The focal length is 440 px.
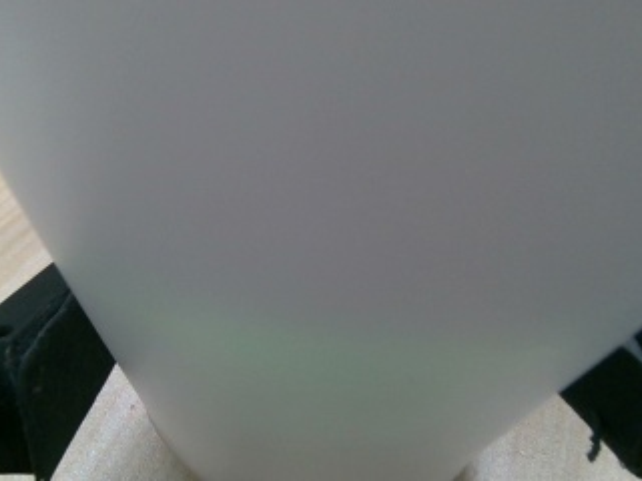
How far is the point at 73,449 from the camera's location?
0.338 ft

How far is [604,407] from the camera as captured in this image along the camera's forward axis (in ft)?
0.235

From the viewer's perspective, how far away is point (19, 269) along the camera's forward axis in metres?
0.136

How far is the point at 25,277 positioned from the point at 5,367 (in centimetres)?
9.3

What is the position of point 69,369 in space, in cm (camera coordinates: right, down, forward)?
(-4.3, 2.2, 7.0)

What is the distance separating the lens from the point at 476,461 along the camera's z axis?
110 millimetres

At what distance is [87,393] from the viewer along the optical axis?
7.8 cm

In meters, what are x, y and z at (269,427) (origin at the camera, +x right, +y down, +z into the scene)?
(-0.008, 0.030, 0.069)

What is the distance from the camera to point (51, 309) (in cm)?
6.6

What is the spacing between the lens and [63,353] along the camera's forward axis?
6.8cm

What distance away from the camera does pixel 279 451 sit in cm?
7.4

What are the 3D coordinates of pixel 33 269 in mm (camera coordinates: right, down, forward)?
(-96, 10, 136)

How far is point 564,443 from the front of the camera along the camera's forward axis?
0.115 metres
